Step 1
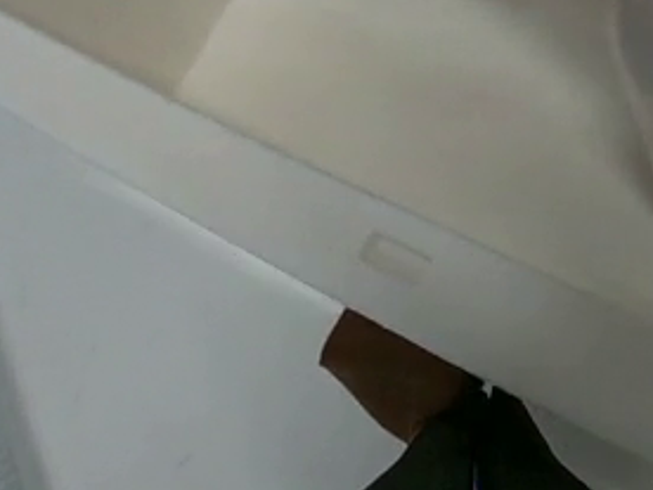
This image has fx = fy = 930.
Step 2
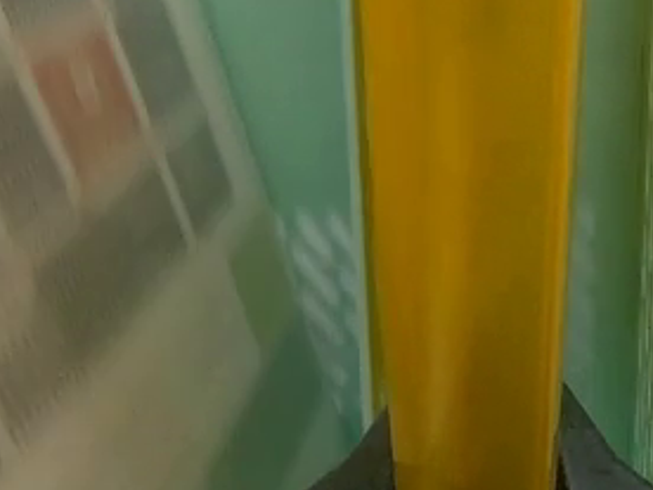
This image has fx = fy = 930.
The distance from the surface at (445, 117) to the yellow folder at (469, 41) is 0.2 inches.
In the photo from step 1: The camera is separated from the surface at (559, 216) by 7.1 inches.
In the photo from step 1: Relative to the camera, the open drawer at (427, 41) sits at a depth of 8.2 inches.
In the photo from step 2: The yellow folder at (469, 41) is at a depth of 2.6 inches.
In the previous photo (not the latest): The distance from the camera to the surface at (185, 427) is 8.2 inches.
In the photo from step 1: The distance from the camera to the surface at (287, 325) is 8.0 inches.
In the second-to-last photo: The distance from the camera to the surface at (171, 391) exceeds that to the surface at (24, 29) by 2.0 inches.
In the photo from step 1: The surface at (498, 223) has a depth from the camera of 7.3 inches.
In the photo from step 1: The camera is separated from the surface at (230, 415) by 8.0 inches.
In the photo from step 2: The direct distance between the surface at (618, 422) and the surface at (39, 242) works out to 8.2 inches.
